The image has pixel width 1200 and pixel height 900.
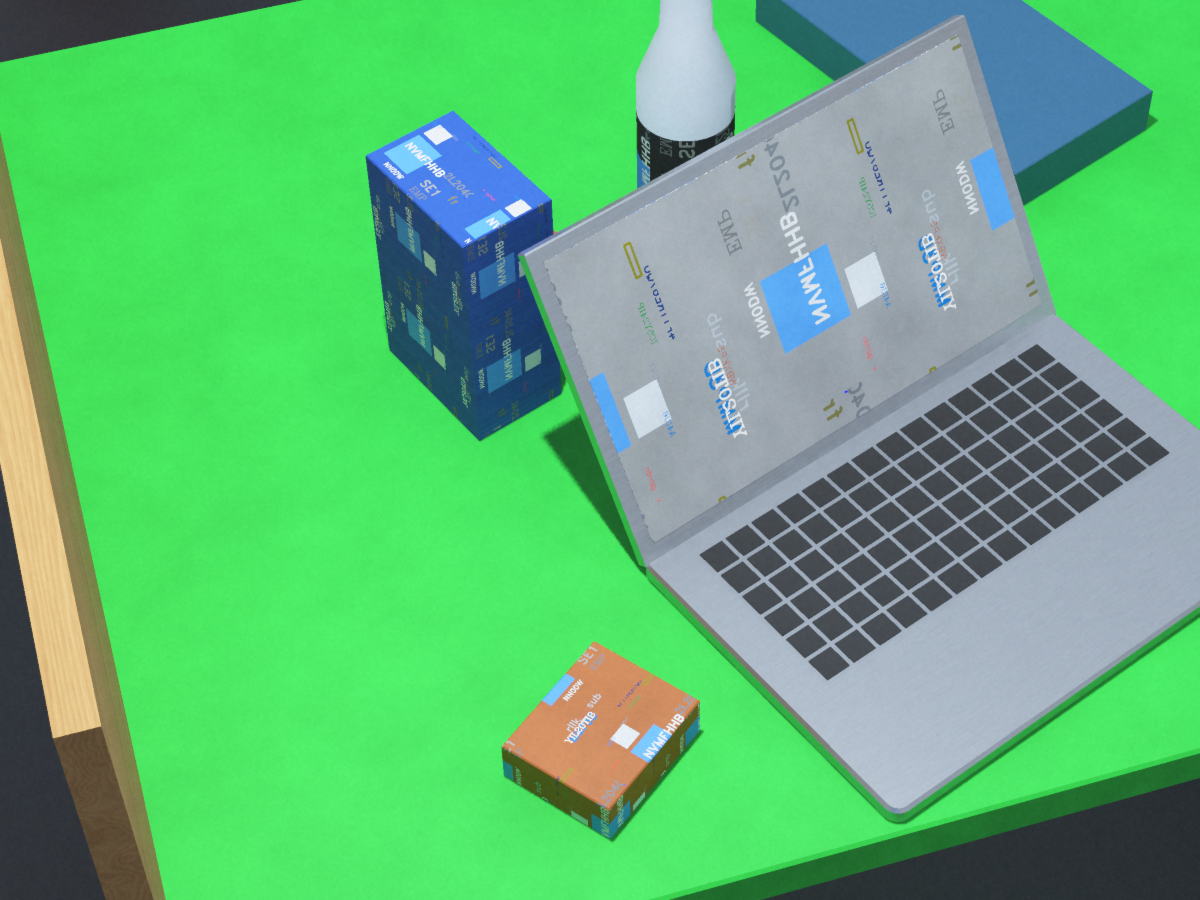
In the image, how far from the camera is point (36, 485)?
3.691 ft

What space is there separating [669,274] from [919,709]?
27.7 cm

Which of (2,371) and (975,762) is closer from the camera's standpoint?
(2,371)

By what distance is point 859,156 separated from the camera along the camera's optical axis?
1456 mm

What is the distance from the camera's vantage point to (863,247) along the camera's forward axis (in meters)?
1.47

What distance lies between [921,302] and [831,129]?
124 millimetres

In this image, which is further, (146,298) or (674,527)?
(146,298)

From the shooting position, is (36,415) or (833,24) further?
(833,24)

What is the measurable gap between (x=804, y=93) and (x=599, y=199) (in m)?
0.17

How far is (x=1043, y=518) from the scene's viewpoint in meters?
1.44

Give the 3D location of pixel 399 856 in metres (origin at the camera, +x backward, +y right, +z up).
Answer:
(-1.319, -0.105, -0.213)

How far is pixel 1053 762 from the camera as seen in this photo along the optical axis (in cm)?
134.9

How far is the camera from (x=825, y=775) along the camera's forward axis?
4.417 ft

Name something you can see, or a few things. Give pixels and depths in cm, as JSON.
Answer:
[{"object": "box", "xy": [601, 739], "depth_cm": 133.0}]

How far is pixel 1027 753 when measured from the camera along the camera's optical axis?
4.438 feet

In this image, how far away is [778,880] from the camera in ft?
4.33

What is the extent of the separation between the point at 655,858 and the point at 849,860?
10.3cm

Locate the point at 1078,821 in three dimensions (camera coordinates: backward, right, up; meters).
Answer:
(-2.324, 0.442, -0.343)
